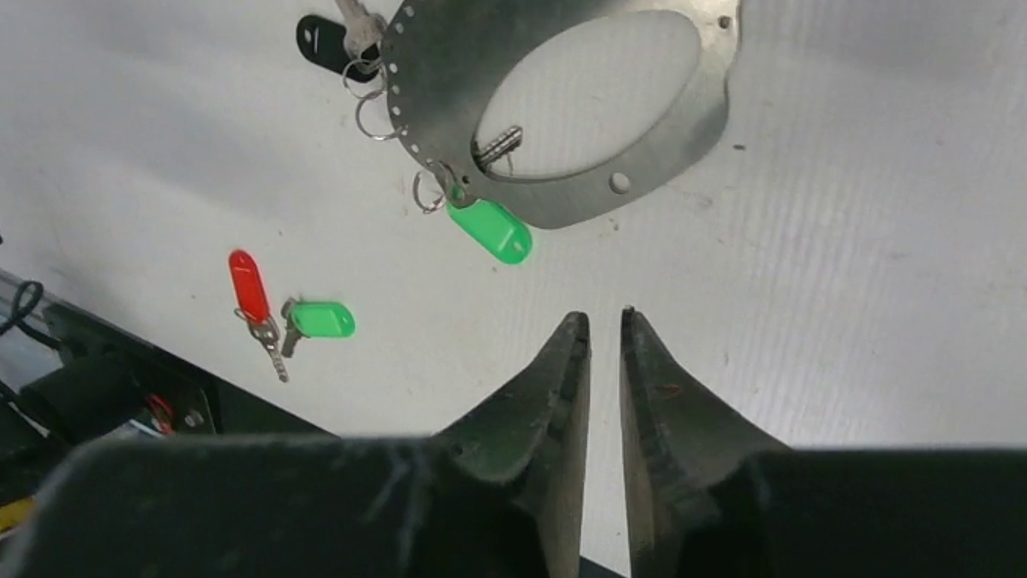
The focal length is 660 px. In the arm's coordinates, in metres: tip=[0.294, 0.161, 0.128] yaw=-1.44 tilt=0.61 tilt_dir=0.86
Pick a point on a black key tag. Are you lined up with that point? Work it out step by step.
Black key tag: at (320, 34)
Where the gripper would land, going straight down: (736, 173)
Offset right in the picture ≈ -0.195 m
Offset up in the picture ≈ 0.040 m
Picture right, in the arm's axes = (cos(yaw), sin(yaw)) = (cos(-1.44), sin(-1.44)) = (0.130, -0.991)
Picture up, in the arm's axes = (-sin(yaw), cos(yaw)) = (0.991, 0.130)
Move = offset right × picture right + offset up × picture up = -0.195 × (0.130, -0.991) + 0.040 × (0.991, 0.130) = (0.014, 0.198) m
Target = tip + move = (0.294, 0.161) + (0.014, 0.198) = (0.308, 0.359) m
Length of the move = √(0.014² + 0.198²) = 0.198 m
Lined up (within 0.02 m)? 0.198 ≥ 0.02, so no
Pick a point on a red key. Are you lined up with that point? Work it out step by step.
Red key: at (248, 285)
Where the gripper would land, going straight down: (736, 173)
Offset right in the picture ≈ -0.297 m
Offset up in the picture ≈ -0.114 m
Picture right, in the arm's axes = (cos(yaw), sin(yaw)) = (cos(-1.44), sin(-1.44)) = (0.130, -0.991)
Picture up, in the arm's axes = (-sin(yaw), cos(yaw)) = (0.991, 0.130)
Move = offset right × picture right + offset up × picture up = -0.297 × (0.130, -0.991) + (-0.114) × (0.991, 0.130) = (-0.152, 0.280) m
Target = tip + move = (0.294, 0.161) + (-0.152, 0.280) = (0.142, 0.441) m
Length of the move = √((-0.152)² + 0.280²) = 0.319 m
Lined up (within 0.02 m)? 0.319 ≥ 0.02, so no
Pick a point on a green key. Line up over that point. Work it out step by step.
Green key: at (486, 217)
Where the gripper would land, going straight down: (736, 173)
Offset right in the picture ≈ -0.113 m
Offset up in the picture ≈ -0.037 m
Picture right, in the arm's axes = (cos(yaw), sin(yaw)) = (cos(-1.44), sin(-1.44)) = (0.130, -0.991)
Picture up, in the arm's axes = (-sin(yaw), cos(yaw)) = (0.991, 0.130)
Move = offset right × picture right + offset up × picture up = -0.113 × (0.130, -0.991) + (-0.037) × (0.991, 0.130) = (-0.051, 0.107) m
Target = tip + move = (0.294, 0.161) + (-0.051, 0.107) = (0.243, 0.268) m
Length of the move = √((-0.051)² + 0.107²) = 0.119 m
Lined up to begin with (within 0.02 m)? 0.119 ≥ 0.02, so no
